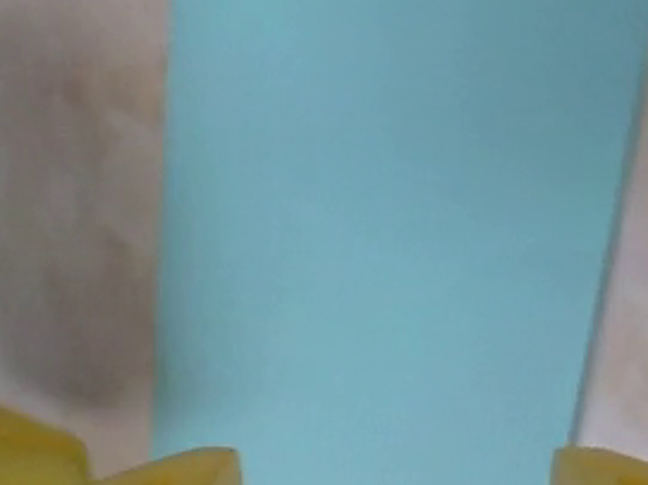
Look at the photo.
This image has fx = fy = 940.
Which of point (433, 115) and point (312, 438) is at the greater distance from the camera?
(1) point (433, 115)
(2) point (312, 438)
2
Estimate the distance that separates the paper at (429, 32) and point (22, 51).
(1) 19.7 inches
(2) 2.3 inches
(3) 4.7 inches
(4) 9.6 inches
3
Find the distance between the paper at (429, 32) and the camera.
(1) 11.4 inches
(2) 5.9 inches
2
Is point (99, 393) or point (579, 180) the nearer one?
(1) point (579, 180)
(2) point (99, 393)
1
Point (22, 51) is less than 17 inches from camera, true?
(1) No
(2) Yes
2
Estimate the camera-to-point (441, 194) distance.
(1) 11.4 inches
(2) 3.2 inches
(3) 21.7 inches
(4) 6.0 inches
4
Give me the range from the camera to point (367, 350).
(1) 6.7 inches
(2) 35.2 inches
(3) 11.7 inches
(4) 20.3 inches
1
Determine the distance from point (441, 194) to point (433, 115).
0.5 inches
